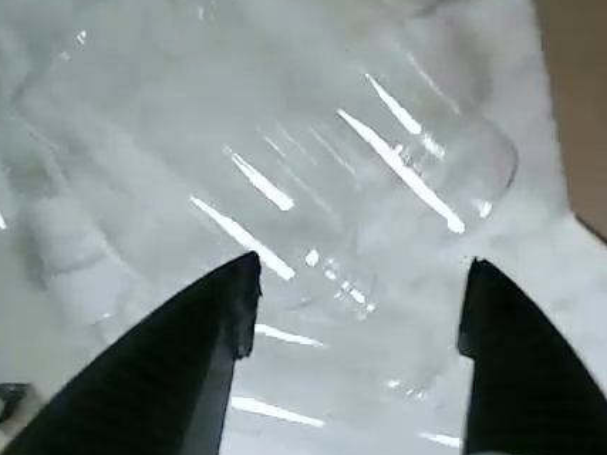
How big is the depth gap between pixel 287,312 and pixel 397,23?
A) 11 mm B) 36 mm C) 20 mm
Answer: B
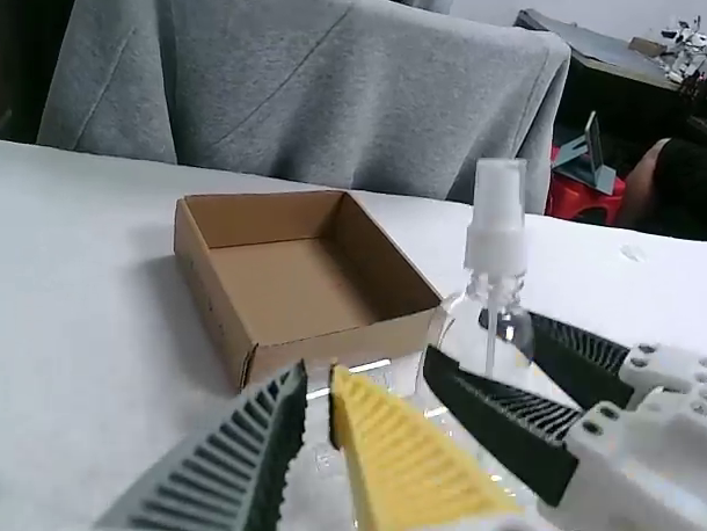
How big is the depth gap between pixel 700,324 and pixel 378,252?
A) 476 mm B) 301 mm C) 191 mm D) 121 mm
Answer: D
